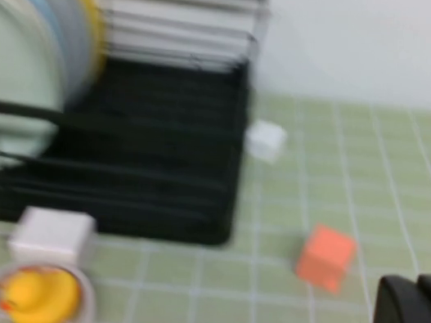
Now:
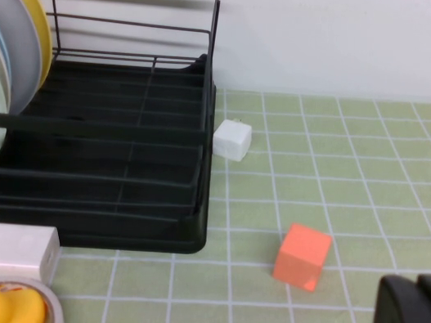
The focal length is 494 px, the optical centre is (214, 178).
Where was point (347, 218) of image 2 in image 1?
[374, 224]
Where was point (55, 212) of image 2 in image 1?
[92, 201]
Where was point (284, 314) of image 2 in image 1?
[304, 311]
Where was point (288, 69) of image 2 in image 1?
[324, 74]
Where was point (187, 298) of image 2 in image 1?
[212, 289]
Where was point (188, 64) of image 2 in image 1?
[226, 66]
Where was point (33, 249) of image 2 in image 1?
[71, 234]
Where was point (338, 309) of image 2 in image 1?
[358, 311]
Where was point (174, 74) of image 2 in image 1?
[214, 76]
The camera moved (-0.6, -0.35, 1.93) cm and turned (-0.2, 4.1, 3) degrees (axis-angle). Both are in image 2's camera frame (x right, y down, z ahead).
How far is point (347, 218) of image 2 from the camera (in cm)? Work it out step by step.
In image 1: (374, 224)
Lens distortion: small
With the camera's turn undone = (374, 224) rotated by (0.2, -4.1, -3) degrees = (338, 214)
Shift in x = 338 - 347 = -9 px, too small to triangulate
Estimated depth ≈ 50.9 cm
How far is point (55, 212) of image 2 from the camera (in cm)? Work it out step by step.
In image 1: (92, 201)
Lens distortion: small
With the camera's turn undone = (92, 201) rotated by (0.2, -4.1, -3) degrees = (55, 207)
Shift in y = 207 - 212 = -5 px, too small to triangulate
Estimated depth ≈ 42.6 cm
